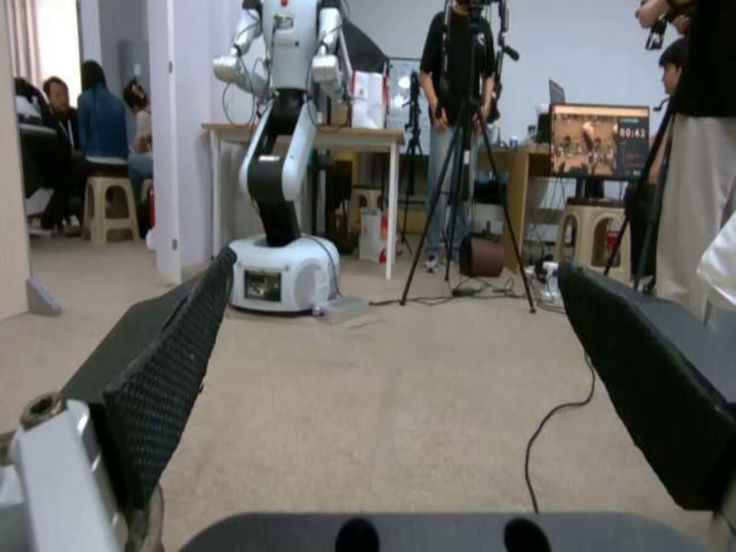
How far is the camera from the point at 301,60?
200.9 centimetres

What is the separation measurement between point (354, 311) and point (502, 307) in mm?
913

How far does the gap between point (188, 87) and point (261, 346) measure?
183.5 cm

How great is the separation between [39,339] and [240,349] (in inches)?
32.38

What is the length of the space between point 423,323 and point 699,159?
1224 mm

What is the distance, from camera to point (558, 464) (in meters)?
0.930

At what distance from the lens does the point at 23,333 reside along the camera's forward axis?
5.015 feet

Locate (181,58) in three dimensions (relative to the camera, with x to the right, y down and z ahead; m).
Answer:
(-1.260, -1.079, 2.504)

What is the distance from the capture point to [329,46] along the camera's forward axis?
1890 mm

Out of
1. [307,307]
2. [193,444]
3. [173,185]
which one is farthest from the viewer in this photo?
[173,185]

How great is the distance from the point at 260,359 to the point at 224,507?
641 mm

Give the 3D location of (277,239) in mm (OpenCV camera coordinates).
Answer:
(-459, -129, 1887)

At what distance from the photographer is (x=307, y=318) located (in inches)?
71.12

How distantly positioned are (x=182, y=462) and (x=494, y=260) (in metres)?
2.468

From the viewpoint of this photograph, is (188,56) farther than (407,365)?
Yes

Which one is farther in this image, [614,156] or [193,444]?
[614,156]

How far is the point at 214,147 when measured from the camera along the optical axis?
276.8cm

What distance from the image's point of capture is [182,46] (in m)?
2.498

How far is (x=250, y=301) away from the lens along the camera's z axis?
176.3cm

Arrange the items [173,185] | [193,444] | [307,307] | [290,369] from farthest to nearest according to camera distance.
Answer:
1. [173,185]
2. [307,307]
3. [290,369]
4. [193,444]

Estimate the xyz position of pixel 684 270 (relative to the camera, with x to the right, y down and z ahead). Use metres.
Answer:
(1.310, -0.010, 1.557)

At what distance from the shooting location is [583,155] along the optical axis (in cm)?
247.3
